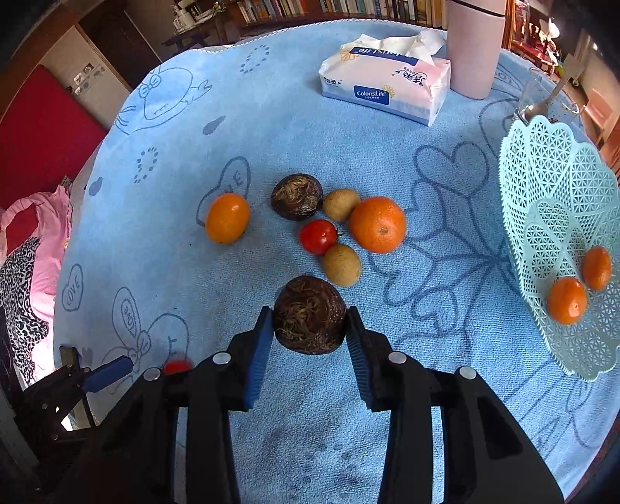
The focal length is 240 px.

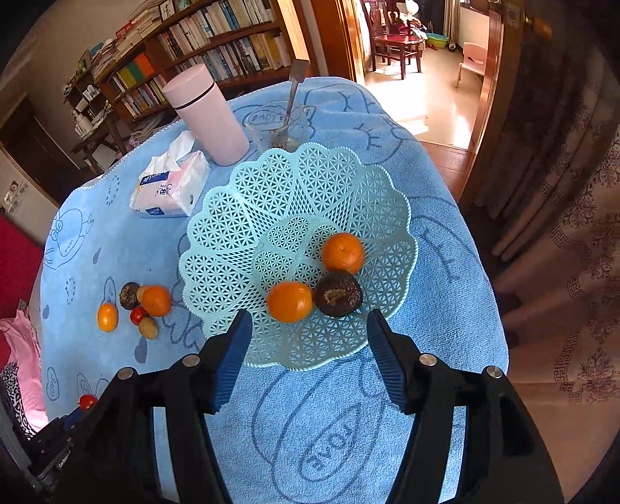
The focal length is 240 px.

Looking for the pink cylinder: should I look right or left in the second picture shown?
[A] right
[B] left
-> B
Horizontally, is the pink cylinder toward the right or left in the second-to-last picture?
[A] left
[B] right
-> B
